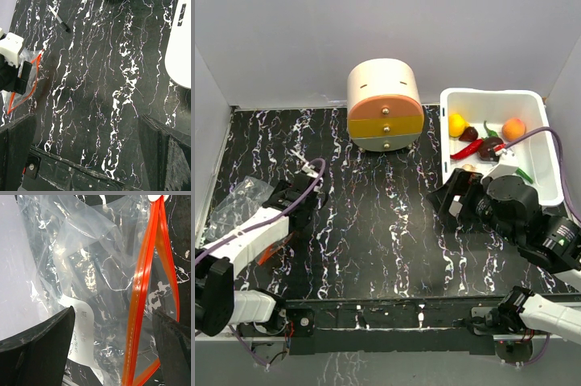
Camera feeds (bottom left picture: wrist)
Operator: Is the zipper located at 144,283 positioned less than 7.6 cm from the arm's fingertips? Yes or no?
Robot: yes
